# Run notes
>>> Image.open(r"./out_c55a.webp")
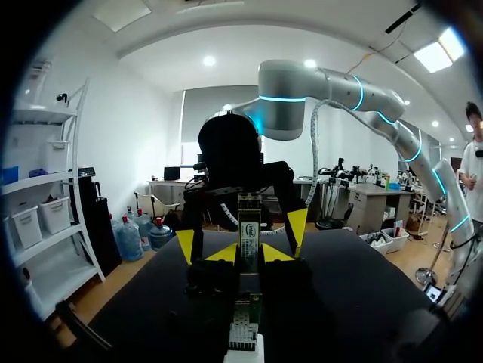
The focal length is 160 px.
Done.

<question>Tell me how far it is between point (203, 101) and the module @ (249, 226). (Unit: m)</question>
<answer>3.28 metres</answer>
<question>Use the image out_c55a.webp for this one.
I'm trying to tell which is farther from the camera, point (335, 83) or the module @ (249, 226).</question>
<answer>Point (335, 83)</answer>
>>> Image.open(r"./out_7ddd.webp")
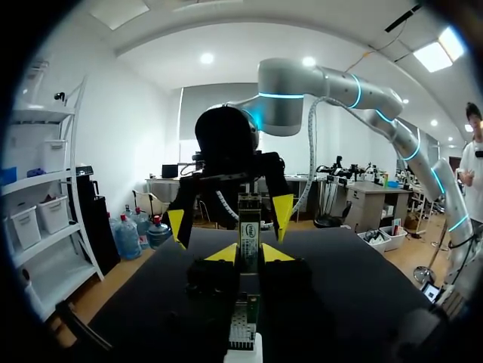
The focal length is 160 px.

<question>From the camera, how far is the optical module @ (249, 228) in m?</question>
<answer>0.11 metres</answer>
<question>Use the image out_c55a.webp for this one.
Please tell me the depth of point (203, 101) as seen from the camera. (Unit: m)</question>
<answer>2.77 metres</answer>
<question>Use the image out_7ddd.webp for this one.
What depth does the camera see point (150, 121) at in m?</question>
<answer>2.26 metres</answer>
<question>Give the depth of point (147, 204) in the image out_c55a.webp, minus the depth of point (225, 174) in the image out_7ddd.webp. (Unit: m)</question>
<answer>1.49 metres</answer>
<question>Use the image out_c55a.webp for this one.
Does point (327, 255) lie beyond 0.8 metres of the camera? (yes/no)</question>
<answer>No</answer>
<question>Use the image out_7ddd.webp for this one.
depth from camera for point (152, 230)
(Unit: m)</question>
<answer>1.27 metres</answer>
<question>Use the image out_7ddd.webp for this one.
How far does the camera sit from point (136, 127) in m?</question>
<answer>1.92 metres</answer>
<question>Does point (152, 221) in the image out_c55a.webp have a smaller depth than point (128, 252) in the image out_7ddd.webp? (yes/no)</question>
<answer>No</answer>
